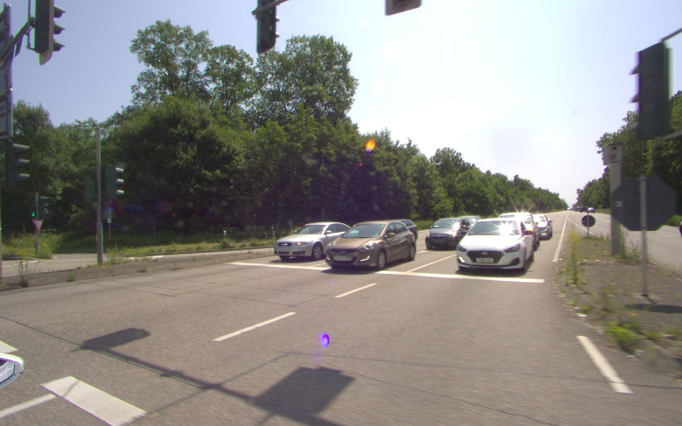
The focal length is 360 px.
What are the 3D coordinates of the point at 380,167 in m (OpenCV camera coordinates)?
(3.66, -4.03, 33.24)

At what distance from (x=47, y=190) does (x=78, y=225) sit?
433cm

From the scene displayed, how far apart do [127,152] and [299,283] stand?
2535 cm

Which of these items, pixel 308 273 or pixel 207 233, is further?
pixel 207 233

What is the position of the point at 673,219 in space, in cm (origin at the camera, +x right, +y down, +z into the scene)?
(550, 11, 593)

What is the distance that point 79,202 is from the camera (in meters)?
33.4

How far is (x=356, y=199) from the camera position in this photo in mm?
34654

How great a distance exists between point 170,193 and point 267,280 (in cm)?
2139

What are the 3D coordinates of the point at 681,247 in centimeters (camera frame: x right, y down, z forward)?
(1503, 144, 1577)

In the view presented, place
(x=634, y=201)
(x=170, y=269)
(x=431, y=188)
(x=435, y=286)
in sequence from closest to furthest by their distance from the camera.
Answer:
1. (x=634, y=201)
2. (x=435, y=286)
3. (x=170, y=269)
4. (x=431, y=188)

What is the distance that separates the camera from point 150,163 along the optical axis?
27182 millimetres

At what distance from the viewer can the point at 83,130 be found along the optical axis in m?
44.3

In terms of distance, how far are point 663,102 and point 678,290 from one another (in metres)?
4.06

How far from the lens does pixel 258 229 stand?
2819 centimetres

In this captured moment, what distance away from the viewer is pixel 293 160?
30984mm

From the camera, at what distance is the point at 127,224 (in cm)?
2786

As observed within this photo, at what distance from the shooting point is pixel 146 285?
29.8 ft

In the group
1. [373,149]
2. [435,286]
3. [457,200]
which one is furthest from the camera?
[457,200]

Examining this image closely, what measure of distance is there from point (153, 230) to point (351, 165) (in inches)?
667

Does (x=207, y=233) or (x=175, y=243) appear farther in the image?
(x=207, y=233)

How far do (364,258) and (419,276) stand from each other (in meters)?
1.70

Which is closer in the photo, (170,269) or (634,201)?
(634,201)

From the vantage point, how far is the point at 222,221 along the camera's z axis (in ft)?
94.5
